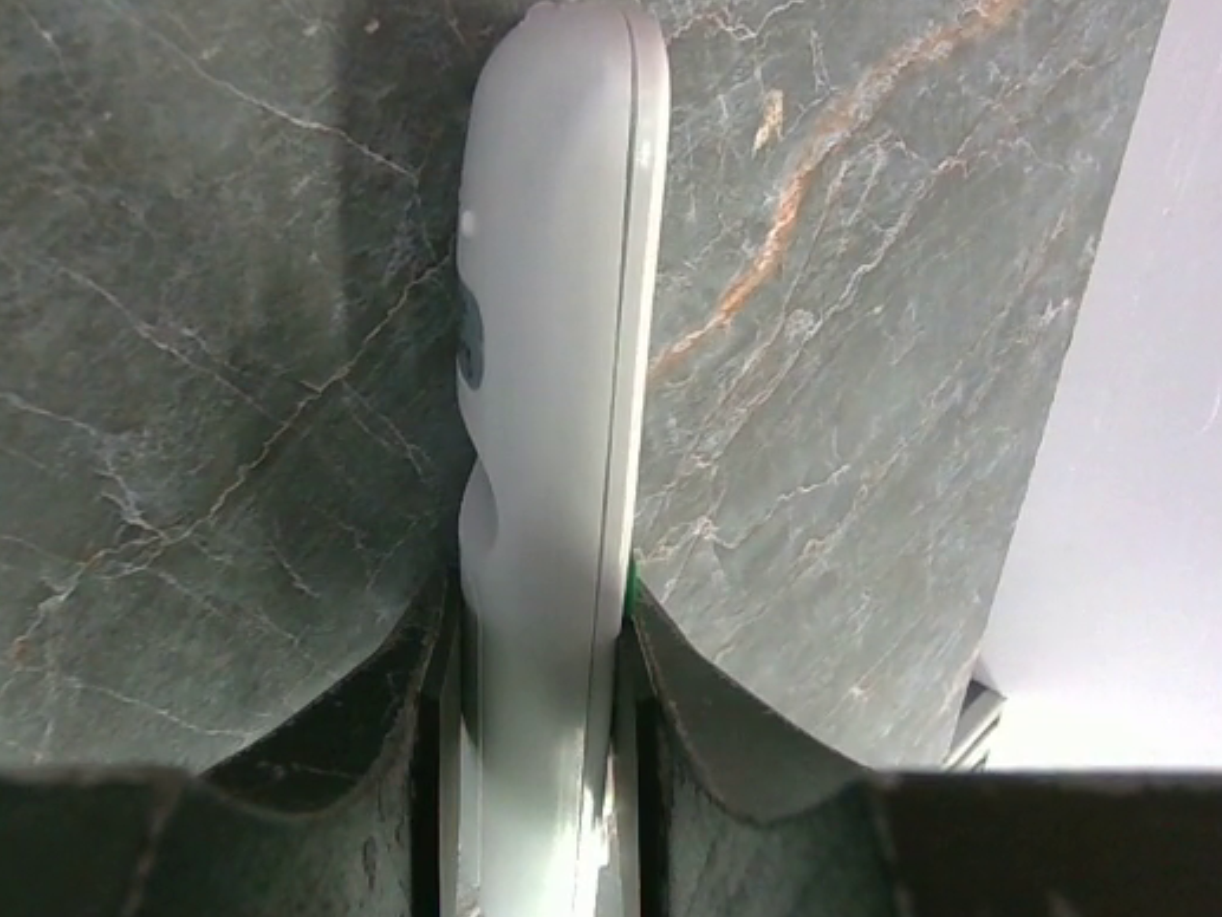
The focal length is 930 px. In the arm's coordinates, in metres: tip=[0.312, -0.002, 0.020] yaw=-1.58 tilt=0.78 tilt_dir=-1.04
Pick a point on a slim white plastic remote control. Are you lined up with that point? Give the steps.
Slim white plastic remote control: at (556, 317)
Where the gripper would land, going straight down: (485, 561)
Gap right in the picture ≈ -0.015 m (measured parallel to the ground, though from here the point appears right of the landing spot)
Gap up in the picture ≈ 0.056 m
Picture right, in the arm's axes = (cos(yaw), sin(yaw)) = (cos(-1.58), sin(-1.58)) = (-0.009, -1.000)
Picture up, in the arm's axes = (-sin(yaw), cos(yaw)) = (1.000, -0.009)
Move = gap right · picture right + gap up · picture up = -0.015 · (-0.009, -1.000) + 0.056 · (1.000, -0.009) = (0.056, 0.014) m
Goal = tip + move = (0.312, -0.002) + (0.056, 0.014) = (0.368, 0.012) m
Distance to move = √(0.056² + 0.014²) = 0.058 m
Lined up (within 0.02 m)? 0.058 ≥ 0.02, so no
